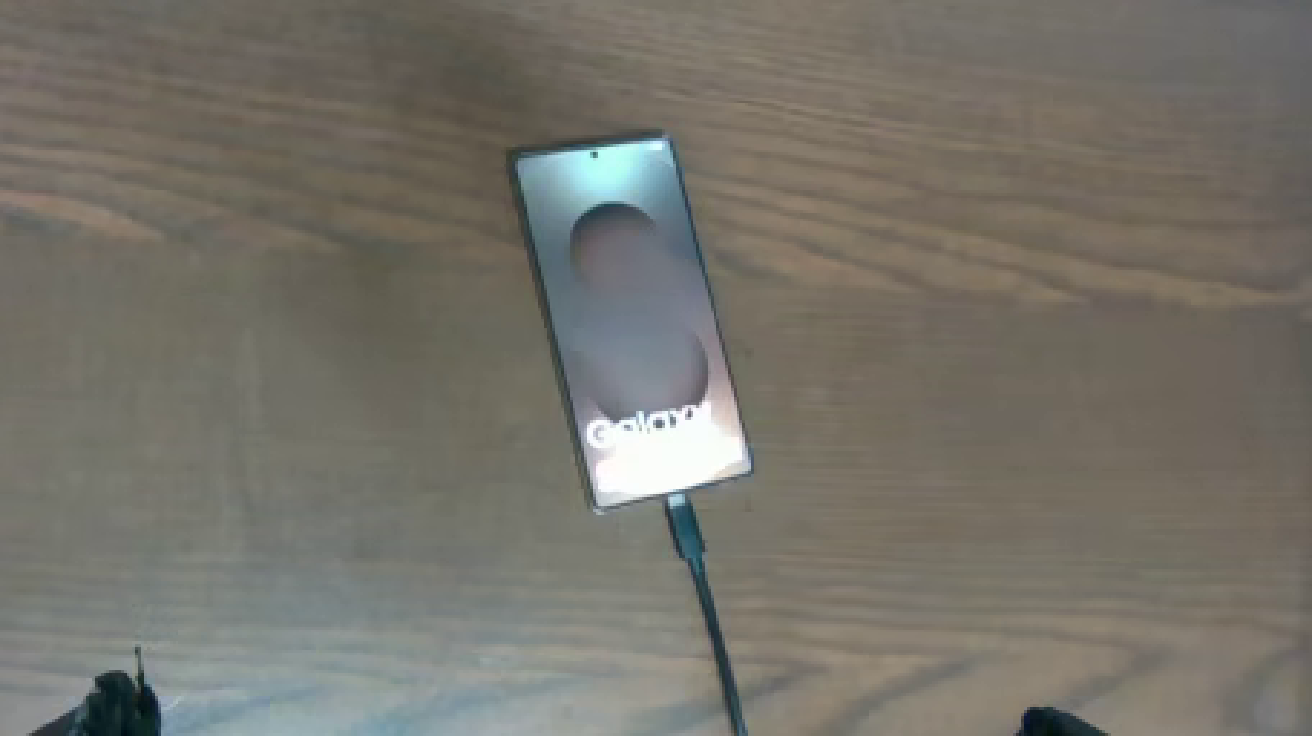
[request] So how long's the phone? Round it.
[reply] 16 cm
